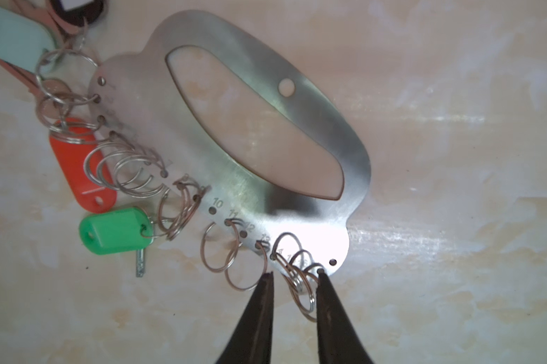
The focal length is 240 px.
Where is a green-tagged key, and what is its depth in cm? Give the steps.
Position in the image: (108, 231)
Endpoints: (112, 211), (120, 252)
Size in the image = sqrt((120 - 112)**2 + (252 - 211)**2) = 42 px
Real size ~ 2.2 cm
Depth = focal length * real size / size in the image = 240 * 2.2 / 42 = 12.6 cm
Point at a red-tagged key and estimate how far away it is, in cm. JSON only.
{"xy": [97, 198], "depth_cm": 13.0}
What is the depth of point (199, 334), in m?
0.147
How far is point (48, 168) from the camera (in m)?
0.130
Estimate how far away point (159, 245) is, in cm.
13.5
